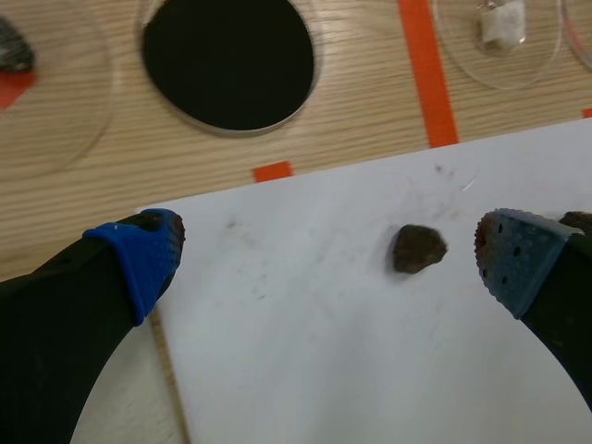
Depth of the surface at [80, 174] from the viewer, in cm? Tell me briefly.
It's about 16.5 cm away.
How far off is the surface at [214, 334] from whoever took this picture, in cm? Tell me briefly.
17.4 cm.
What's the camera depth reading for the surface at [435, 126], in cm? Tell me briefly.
20.8 cm.
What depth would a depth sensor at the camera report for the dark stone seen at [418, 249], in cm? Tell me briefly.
Depth: 18.4 cm.
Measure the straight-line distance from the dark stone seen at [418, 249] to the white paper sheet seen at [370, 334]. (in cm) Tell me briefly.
Around 5.2 cm, point to point.
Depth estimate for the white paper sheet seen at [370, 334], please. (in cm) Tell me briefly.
I'd say 19.3 cm.
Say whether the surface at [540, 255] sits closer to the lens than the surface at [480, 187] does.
yes
